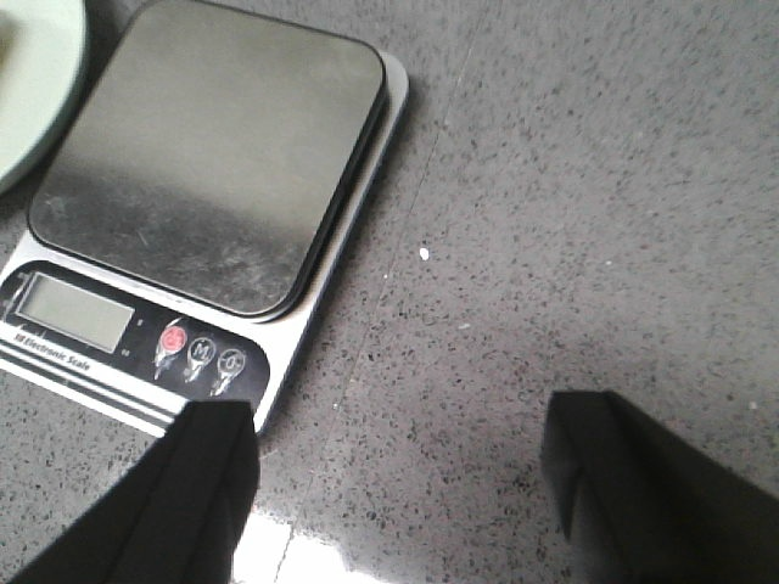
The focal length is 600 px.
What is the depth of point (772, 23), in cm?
30.9
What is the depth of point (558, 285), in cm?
27.7
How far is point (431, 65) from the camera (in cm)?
32.3
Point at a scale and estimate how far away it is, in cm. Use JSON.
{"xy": [196, 203], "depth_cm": 26.9}
